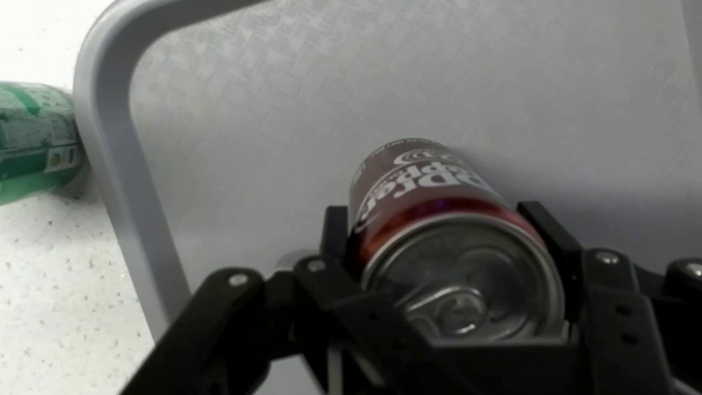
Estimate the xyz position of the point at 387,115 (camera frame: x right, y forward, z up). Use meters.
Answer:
(0.018, 0.240, 0.040)

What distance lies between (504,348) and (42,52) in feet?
0.854

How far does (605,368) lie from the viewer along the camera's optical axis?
80 mm

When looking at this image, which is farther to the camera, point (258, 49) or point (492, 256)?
point (258, 49)

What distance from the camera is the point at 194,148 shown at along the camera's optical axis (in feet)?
0.816

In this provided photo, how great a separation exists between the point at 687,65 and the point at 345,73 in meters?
0.158

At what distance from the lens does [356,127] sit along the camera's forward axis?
24.2 centimetres

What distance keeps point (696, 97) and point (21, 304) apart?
36.3 cm

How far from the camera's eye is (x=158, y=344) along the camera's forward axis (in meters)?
0.095

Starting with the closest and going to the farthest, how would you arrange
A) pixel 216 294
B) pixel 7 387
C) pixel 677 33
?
pixel 216 294
pixel 677 33
pixel 7 387

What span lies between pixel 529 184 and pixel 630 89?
0.207 ft

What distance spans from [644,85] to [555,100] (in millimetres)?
41

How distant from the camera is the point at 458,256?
0.136 m

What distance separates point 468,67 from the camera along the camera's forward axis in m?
0.234

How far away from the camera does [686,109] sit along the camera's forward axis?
0.760ft

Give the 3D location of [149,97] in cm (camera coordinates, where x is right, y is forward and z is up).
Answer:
(-10.1, 24.5, 5.0)

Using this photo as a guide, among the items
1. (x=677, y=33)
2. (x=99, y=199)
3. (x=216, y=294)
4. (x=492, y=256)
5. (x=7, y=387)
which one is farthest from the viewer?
(x=7, y=387)

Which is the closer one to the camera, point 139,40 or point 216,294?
point 216,294

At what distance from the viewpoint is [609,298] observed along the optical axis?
9.8cm

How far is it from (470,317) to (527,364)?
0.165 ft

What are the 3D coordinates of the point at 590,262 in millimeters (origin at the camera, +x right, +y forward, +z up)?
(58, 121, -16)

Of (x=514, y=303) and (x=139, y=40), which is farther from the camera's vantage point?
(x=139, y=40)

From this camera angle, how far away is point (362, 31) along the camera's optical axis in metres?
0.233
